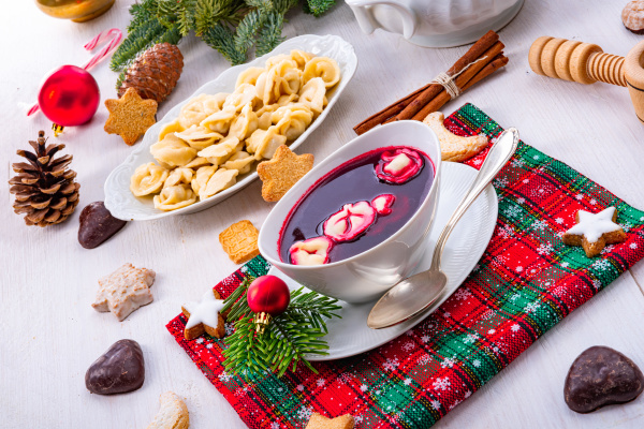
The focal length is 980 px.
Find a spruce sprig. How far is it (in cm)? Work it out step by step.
Location: (277, 334)
Edge pixels: (224, 349), (338, 315)
Apparent size = sqrt((338 - 224)**2 + (349 - 315)**2) = 119 px
Actual size ~ 8.4 cm
Depth = focal length * actual size / apparent size = 980 * 8.4 / 119 = 69.2 cm
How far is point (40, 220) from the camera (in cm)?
89.7
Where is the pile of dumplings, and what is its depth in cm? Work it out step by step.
Location: (235, 130)
Edge pixels: (134, 194), (334, 61)
Apparent size = sqrt((334 - 134)**2 + (194 - 61)**2) = 240 px
Actual size ~ 21.2 cm
Depth = focal length * actual size / apparent size = 980 * 21.2 / 240 = 86.6 cm
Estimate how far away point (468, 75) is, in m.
0.850
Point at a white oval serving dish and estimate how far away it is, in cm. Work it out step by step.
Location: (220, 84)
Edge pixels: (108, 208), (349, 43)
Apparent size = sqrt((349 - 108)**2 + (208 - 43)**2) = 292 px
Actual size ~ 26.7 cm
Depth = focal length * actual size / apparent size = 980 * 26.7 / 292 = 89.6 cm
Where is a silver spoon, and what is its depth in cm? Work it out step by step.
Location: (434, 278)
Edge pixels: (386, 327), (515, 130)
Apparent size = sqrt((515 - 386)**2 + (327 - 130)**2) = 235 px
Actual size ~ 16.6 cm
Depth = focal length * actual size / apparent size = 980 * 16.6 / 235 = 69.2 cm
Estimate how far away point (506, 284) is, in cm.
69.2
